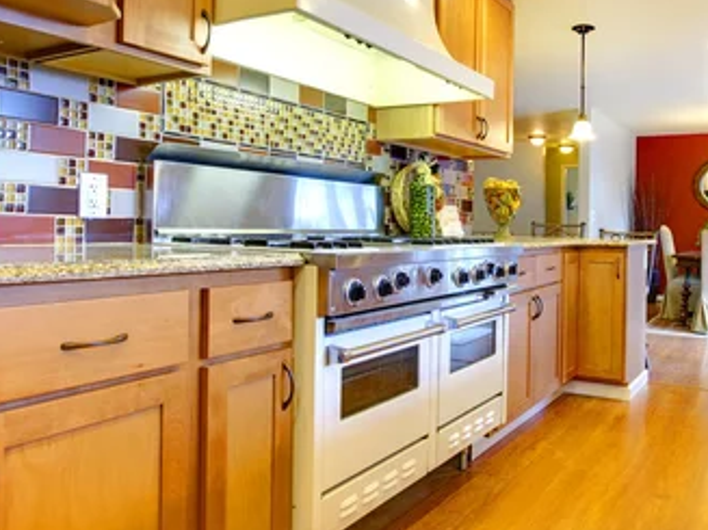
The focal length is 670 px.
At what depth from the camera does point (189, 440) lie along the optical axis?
1.47 meters

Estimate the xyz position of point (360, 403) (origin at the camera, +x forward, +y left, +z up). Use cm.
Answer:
(190, -3, -38)

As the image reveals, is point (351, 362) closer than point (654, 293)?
Yes

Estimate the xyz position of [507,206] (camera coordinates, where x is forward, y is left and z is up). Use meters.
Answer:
(3.37, -0.80, 0.30)

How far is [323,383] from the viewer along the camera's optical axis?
176 cm

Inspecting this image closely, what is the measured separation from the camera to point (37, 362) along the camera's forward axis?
1191mm

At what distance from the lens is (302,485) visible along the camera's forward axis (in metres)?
1.75

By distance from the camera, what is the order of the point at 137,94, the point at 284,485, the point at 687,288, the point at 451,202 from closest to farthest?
the point at 284,485 < the point at 137,94 < the point at 451,202 < the point at 687,288

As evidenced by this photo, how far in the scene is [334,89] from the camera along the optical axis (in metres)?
2.67

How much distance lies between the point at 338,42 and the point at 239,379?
1266 mm

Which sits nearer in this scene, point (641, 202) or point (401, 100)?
point (401, 100)

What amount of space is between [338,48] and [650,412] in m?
2.38

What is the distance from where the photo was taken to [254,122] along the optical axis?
2353 mm

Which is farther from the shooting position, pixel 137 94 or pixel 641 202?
pixel 641 202

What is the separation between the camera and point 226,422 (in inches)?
61.1

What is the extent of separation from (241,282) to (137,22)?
699 mm

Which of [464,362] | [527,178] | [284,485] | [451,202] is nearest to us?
[284,485]

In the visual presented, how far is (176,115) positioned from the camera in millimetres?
2117

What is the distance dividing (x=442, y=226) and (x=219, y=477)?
6.35 ft

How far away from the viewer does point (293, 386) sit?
1.73 metres

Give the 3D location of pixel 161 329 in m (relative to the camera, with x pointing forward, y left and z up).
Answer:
(1.39, 0.37, -0.12)

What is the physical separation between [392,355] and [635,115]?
6.29m

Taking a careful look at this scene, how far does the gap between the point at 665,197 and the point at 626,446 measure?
6663 millimetres
